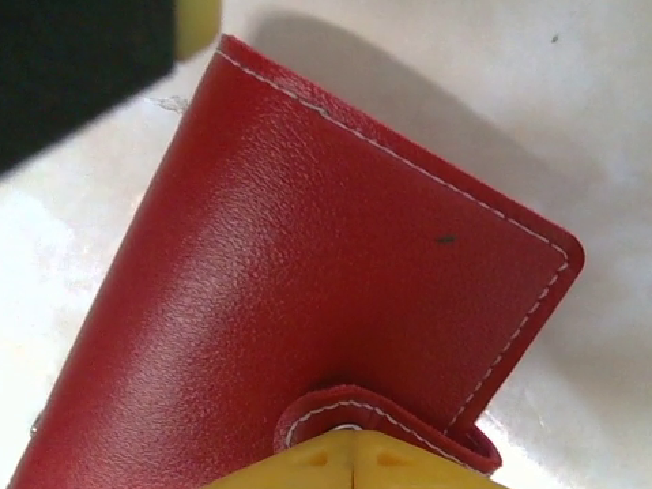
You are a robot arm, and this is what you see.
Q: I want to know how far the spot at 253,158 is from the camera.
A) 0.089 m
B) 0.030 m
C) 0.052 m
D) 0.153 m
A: A)
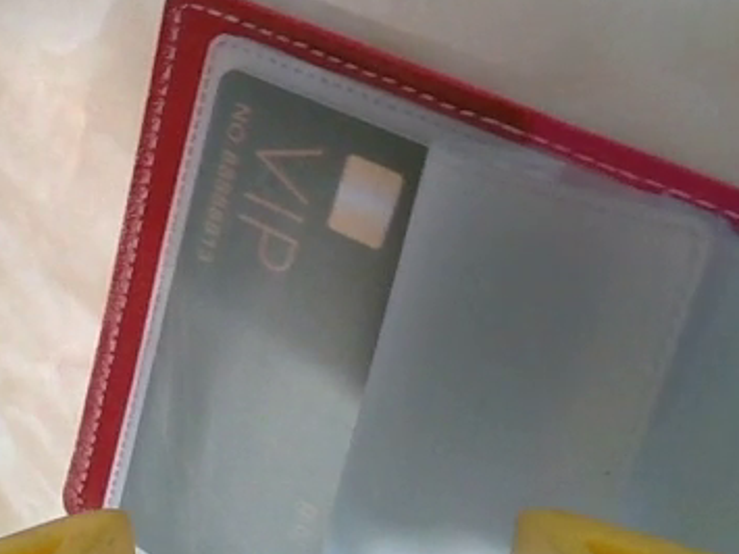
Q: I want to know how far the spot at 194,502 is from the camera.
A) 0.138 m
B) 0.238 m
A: A)
